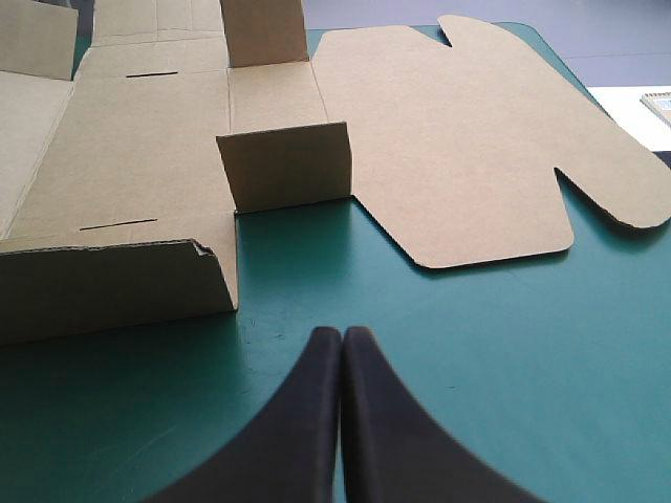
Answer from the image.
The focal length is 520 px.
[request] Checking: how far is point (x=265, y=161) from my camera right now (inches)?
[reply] 14.9 inches
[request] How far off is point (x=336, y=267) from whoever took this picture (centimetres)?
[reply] 37.6 centimetres
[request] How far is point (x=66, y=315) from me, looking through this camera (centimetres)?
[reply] 31.0 centimetres
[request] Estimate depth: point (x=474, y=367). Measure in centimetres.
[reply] 31.7 centimetres
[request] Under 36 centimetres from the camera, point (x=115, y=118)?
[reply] no
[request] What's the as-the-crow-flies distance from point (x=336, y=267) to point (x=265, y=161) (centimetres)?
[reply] 9.3 centimetres
